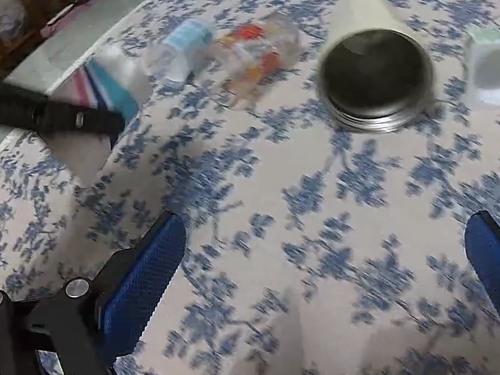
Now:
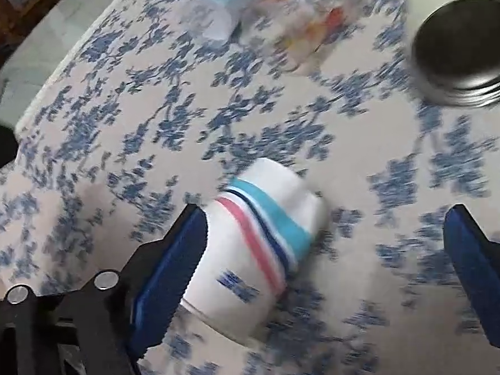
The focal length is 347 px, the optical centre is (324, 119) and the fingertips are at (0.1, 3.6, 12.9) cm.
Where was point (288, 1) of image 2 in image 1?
[233, 47]
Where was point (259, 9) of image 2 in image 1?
[209, 54]
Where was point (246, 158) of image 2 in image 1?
[186, 174]
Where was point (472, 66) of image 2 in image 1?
[378, 96]
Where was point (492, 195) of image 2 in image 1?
[393, 204]
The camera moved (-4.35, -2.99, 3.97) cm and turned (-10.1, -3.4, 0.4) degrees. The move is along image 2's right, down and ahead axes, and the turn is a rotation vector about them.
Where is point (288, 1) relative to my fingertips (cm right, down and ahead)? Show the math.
In image 1: (233, 47)
Lens distortion: too large to triangulate
Estimated depth ≈ 25.7 cm
Right of the camera ≈ -2.8 cm
Down from the camera ≈ -9.2 cm
Offset = (right, down, depth) − fingertips = (-2.8, -9.2, 25.7) − (0.1, 3.6, 12.9) = (-2.9, -12.8, 12.8) cm
Between the fingers? no
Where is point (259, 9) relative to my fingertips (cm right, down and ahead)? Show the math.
In image 1: (209, 54)
Lens distortion: too large to triangulate
Estimated depth ≈ 25.7 cm
Right of the camera ≈ -5.1 cm
Down from the camera ≈ -8.6 cm
Offset = (right, down, depth) − fingertips = (-5.1, -8.6, 25.7) − (0.1, 3.6, 12.9) = (-5.2, -12.2, 12.8) cm
Between the fingers? no
